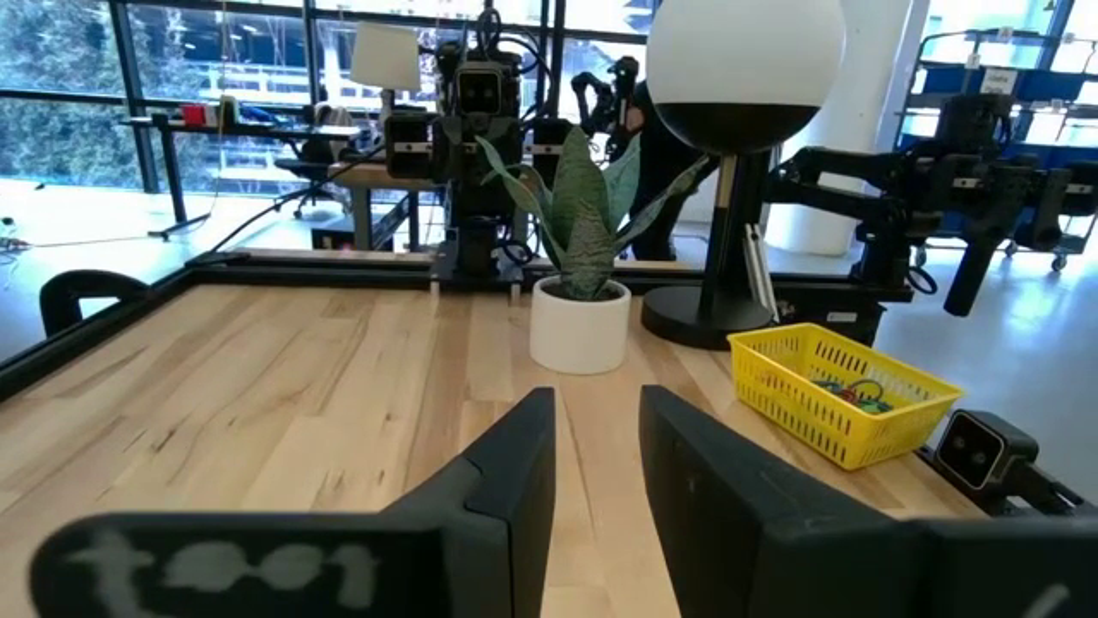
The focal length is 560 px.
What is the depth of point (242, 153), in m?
3.888
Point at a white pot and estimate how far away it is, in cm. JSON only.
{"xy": [577, 328], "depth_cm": 53.8}
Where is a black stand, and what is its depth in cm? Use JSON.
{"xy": [692, 315], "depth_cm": 65.4}
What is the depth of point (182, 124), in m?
3.575
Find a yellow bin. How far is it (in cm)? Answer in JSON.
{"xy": [810, 409], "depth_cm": 43.1}
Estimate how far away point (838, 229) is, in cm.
439.0
